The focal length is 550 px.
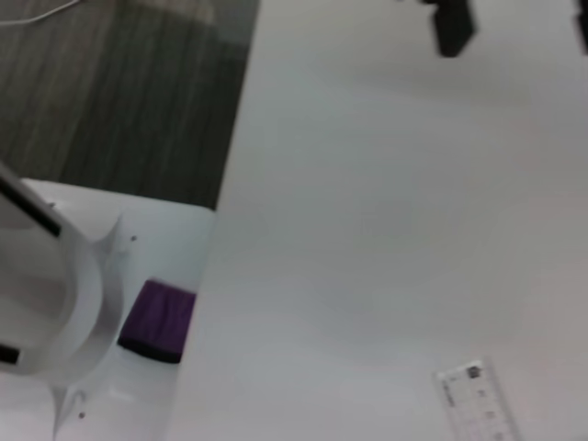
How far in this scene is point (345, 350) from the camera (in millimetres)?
285

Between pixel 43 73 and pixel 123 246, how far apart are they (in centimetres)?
65.3

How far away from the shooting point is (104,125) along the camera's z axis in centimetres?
121.3

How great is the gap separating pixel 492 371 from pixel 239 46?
3.815ft

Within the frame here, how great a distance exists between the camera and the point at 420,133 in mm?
330

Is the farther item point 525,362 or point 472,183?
point 472,183

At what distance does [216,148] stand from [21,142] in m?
0.41

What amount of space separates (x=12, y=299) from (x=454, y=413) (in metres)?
0.50

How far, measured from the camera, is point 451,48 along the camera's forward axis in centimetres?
24.2

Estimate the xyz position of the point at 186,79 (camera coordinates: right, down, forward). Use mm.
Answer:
(-257, -323, 1267)

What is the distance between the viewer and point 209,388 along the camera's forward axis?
0.910ft

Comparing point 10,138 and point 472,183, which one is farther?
point 10,138

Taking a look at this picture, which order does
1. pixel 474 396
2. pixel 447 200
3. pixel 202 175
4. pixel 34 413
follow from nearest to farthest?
pixel 474 396 → pixel 447 200 → pixel 34 413 → pixel 202 175

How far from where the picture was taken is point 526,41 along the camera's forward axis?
1.164ft

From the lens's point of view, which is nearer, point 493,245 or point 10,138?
point 493,245

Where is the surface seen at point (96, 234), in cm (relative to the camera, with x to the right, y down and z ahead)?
(-29.9, 1.9, 81.9)

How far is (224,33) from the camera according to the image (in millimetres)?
1320

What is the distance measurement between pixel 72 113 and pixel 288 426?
1120 mm

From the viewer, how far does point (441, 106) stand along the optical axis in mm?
337

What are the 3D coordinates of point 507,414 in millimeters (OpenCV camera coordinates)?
(101, 94, 275)

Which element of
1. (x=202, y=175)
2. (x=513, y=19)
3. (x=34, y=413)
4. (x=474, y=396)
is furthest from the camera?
(x=202, y=175)

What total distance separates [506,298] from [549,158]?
9.0 cm

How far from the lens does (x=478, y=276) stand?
0.30 metres
